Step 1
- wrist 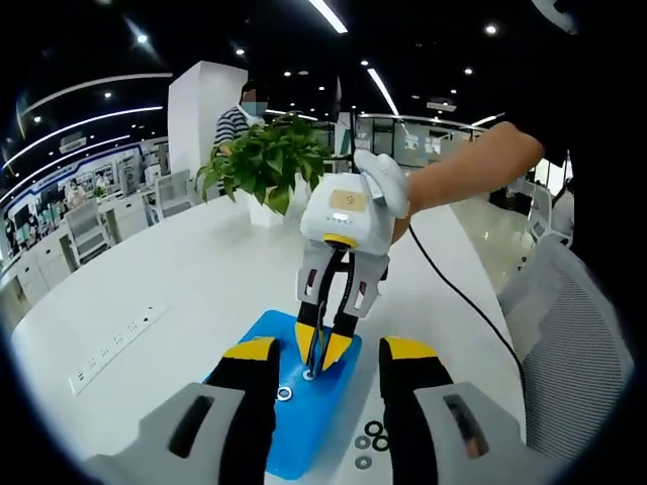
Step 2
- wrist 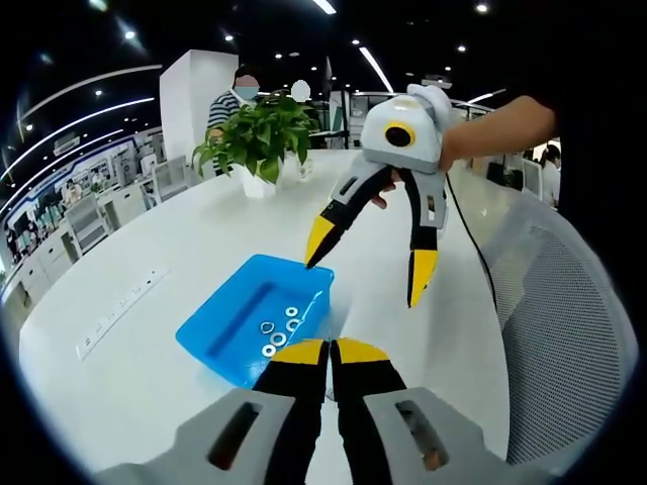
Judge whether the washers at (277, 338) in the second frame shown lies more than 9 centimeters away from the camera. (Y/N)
Y
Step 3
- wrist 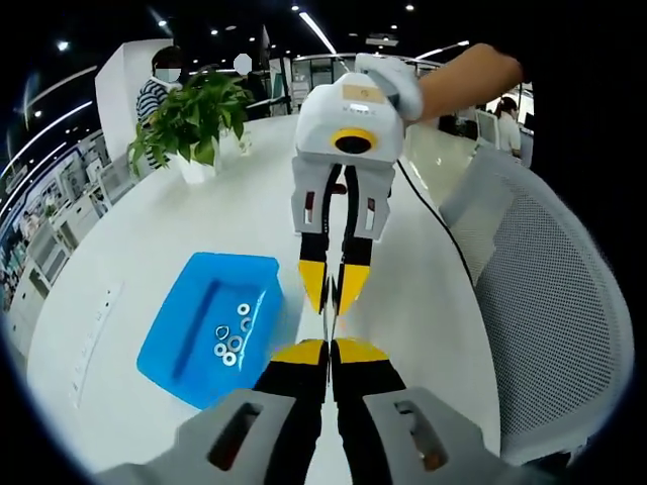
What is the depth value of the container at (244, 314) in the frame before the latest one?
Approx. 25.8 centimeters
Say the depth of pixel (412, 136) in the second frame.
Approx. 15.2 centimeters
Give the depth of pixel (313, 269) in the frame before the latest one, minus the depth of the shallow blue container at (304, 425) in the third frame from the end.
10.7 centimeters
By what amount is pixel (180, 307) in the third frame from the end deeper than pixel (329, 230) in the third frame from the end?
Approx. 16.0 centimeters
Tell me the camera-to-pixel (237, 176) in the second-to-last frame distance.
Approx. 102.2 centimeters
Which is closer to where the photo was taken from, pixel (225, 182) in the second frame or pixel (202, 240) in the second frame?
Pixel (202, 240) in the second frame
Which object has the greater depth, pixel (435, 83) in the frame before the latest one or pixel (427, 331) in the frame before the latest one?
Pixel (435, 83) in the frame before the latest one
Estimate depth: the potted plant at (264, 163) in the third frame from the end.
Approx. 49.2 centimeters
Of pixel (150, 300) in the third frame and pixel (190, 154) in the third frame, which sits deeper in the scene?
Pixel (190, 154) in the third frame
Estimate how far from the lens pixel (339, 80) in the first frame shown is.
Approx. 144.6 centimeters
